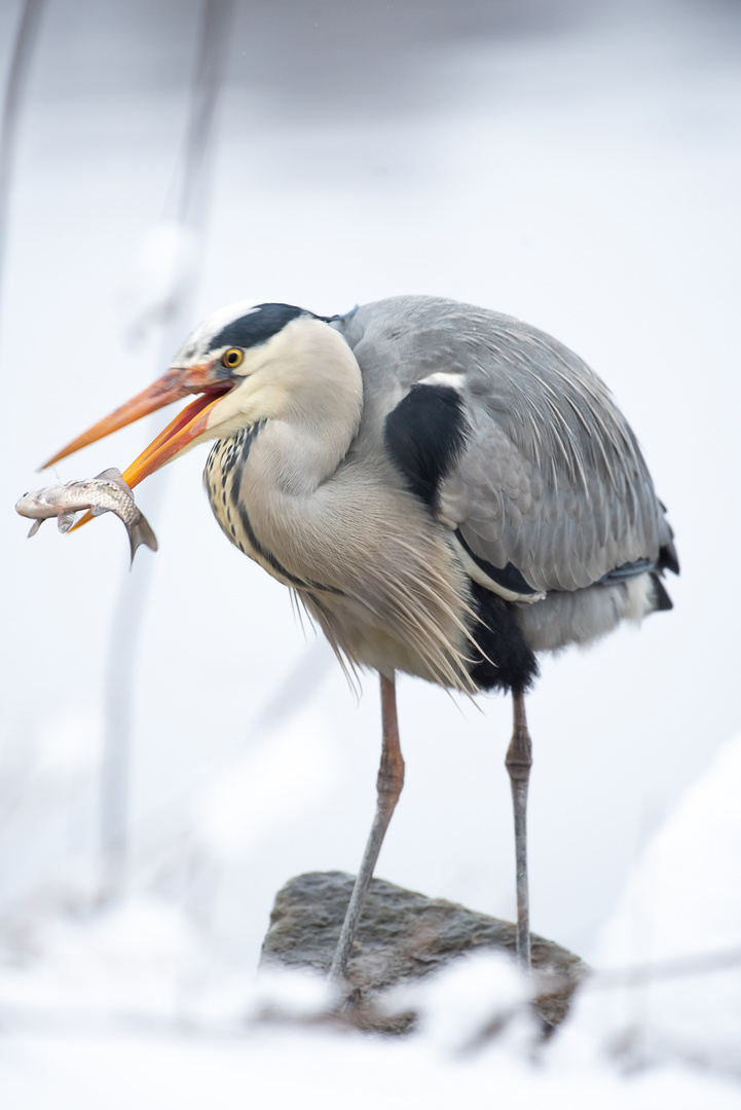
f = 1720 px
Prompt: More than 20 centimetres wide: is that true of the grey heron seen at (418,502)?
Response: yes

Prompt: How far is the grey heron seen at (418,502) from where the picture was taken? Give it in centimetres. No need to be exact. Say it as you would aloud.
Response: one hundred ten centimetres

